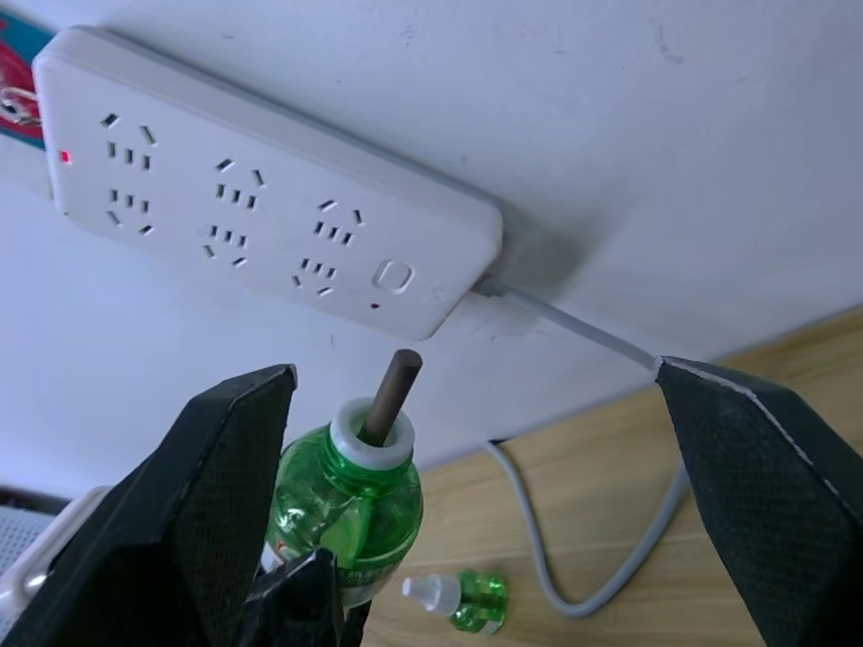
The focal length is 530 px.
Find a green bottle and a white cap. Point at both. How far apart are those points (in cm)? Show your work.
Green bottle: at (468, 596), depth ≈ 40.5 cm
White cap: at (436, 592), depth ≈ 39.7 cm
Difference in the image plane ≈ 2.6 cm
Depth difference = 40.5 - 39.7 = 0.8 cm
Distance = √(difference in the image plane² + depth difference²) = √(2.6² + 0.8²) = 2.7 cm
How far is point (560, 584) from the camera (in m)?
0.368
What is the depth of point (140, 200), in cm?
21.4
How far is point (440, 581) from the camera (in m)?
0.403
